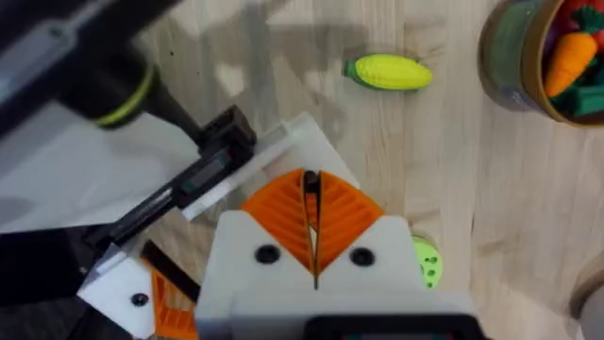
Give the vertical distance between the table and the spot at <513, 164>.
0.0 inches
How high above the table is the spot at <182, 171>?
7.7 inches
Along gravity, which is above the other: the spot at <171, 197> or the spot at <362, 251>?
the spot at <362, 251>
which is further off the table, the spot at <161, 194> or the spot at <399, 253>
the spot at <399, 253>
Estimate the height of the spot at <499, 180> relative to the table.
0.0 inches
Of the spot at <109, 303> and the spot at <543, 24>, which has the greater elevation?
the spot at <109, 303>
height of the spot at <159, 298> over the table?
7.0 inches
